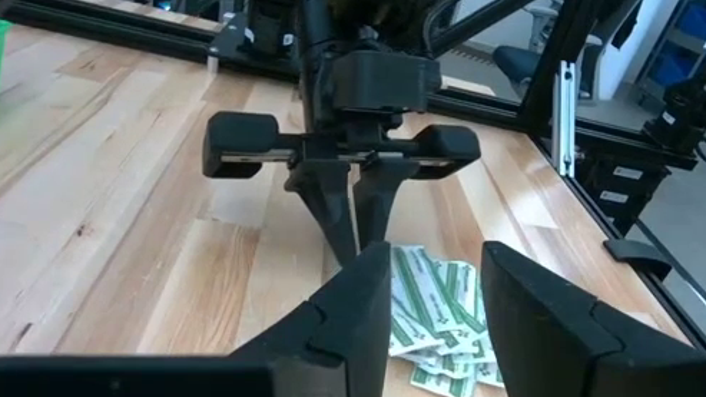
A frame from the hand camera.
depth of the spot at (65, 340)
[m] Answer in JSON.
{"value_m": 0.230}
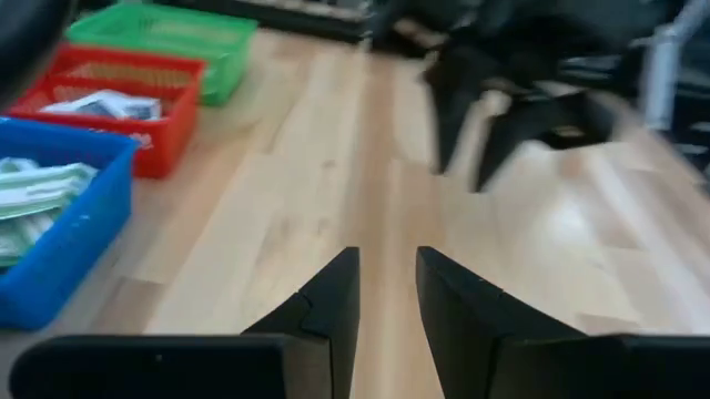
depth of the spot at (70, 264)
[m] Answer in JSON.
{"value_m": 0.188}
